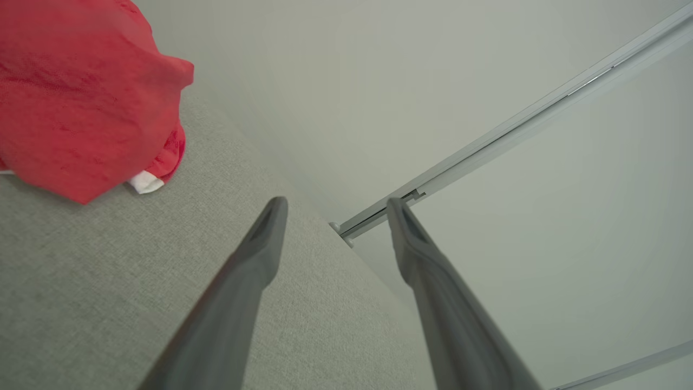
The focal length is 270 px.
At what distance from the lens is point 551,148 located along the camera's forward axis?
0.648 metres

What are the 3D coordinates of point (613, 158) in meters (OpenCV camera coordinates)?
(0.672, -0.081, 0.639)

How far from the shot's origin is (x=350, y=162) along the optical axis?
709 millimetres

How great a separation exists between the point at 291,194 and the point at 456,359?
380mm

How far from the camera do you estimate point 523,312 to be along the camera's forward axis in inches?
34.77

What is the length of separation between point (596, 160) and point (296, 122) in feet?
2.507

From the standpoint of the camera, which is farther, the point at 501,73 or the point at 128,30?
the point at 501,73

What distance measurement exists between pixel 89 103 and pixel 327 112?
1.748ft

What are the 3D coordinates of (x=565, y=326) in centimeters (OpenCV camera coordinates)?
(76.4, 47.7, 89.5)

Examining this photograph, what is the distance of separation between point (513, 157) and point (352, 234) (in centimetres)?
48.5

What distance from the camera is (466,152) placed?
2.219 ft

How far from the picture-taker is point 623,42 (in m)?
0.533

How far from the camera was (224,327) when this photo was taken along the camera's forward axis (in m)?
0.059

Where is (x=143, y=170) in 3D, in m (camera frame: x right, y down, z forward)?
(-0.160, -0.016, 0.203)

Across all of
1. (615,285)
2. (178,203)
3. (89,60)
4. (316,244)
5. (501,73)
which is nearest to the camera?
(89,60)

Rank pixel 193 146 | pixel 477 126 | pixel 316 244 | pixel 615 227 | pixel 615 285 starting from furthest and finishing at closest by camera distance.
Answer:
pixel 615 285 → pixel 615 227 → pixel 477 126 → pixel 316 244 → pixel 193 146

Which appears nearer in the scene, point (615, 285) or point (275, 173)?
point (275, 173)

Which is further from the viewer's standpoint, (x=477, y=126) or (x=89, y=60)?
(x=477, y=126)

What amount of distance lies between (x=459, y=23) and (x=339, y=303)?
603 millimetres

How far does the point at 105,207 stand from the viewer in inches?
7.21

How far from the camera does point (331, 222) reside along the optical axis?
79.3cm

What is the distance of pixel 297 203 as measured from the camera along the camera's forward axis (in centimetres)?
41.7

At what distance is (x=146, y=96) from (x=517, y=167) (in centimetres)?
76.5
